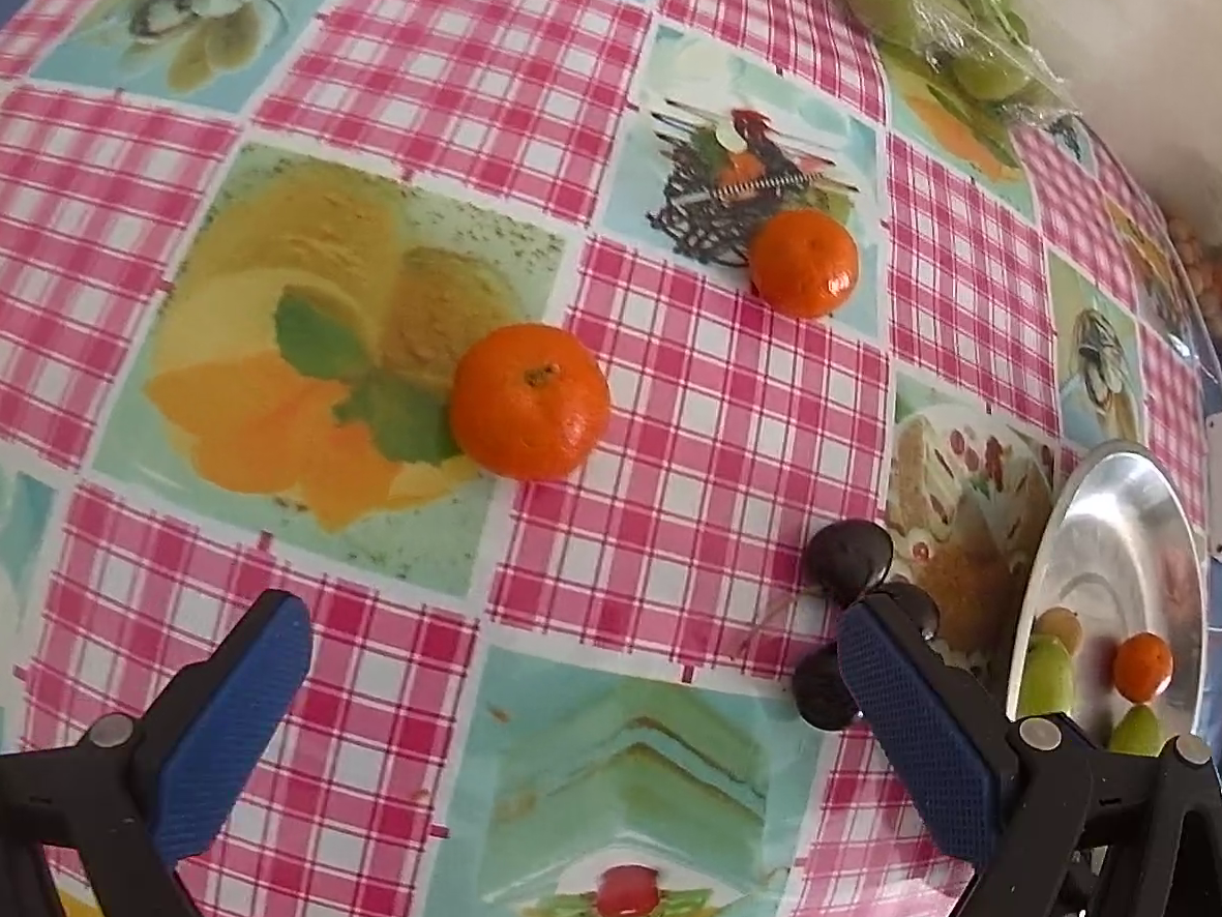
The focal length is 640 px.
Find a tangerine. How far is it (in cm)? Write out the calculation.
Position in the image: (527, 396)
Edges: (452, 388), (609, 416)
Size in pixels = sqrt((609 - 452)^2 + (416 - 388)^2) = 159 px
Real size ≈ 3.9 cm
Depth = focal length * real size / size in pixels = 640 * 3.9 / 159 = 15.7 cm
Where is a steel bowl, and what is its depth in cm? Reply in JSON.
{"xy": [1096, 551], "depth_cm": 23.0}
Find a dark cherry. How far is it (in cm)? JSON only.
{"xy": [843, 560], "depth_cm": 17.4}
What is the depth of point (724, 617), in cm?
17.7
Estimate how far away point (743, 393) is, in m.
0.198
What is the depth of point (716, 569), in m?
0.181
